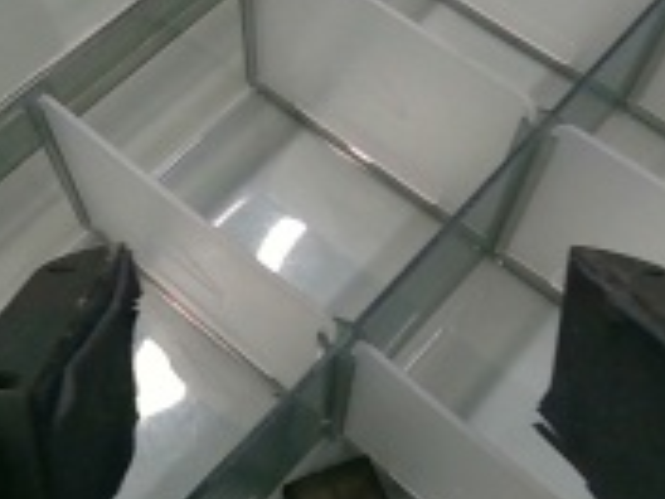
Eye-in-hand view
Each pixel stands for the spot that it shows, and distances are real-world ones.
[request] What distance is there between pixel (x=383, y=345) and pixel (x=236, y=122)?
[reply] 65 millimeters.
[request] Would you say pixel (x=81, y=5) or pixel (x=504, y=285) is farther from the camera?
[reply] Pixel (x=81, y=5).
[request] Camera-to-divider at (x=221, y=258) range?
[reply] 122 millimeters.
